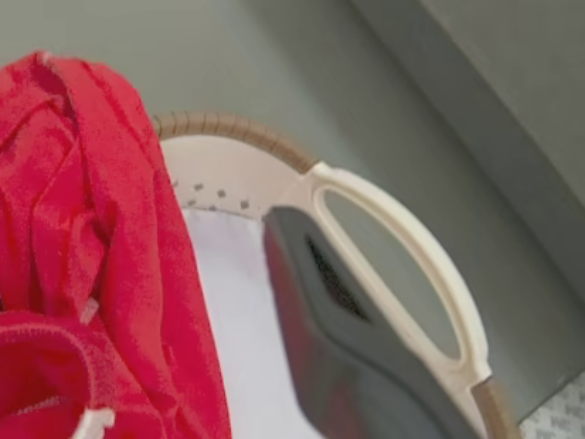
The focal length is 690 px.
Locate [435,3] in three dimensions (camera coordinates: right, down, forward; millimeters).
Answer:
(89, -139, 471)

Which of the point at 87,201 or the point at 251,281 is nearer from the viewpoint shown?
the point at 87,201

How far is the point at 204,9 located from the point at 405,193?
213 mm

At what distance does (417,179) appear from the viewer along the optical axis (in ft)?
1.830

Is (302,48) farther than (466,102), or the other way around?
(302,48)

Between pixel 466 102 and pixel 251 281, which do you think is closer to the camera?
pixel 251 281

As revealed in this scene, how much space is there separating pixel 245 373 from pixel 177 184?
0.102 m

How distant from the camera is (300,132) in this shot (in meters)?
0.536

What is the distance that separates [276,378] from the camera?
1.200 ft

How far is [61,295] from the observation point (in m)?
0.276

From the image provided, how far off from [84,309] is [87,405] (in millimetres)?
55

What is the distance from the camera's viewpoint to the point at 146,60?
1.687 ft

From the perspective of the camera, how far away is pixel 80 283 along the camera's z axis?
27.7 centimetres

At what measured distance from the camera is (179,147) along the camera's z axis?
1.093 ft

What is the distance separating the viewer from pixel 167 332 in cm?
31.4

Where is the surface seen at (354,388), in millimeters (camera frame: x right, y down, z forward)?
(6, 19, 82)

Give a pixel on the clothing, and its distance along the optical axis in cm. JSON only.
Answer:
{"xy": [54, 201], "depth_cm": 27.6}

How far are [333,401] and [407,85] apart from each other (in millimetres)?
531
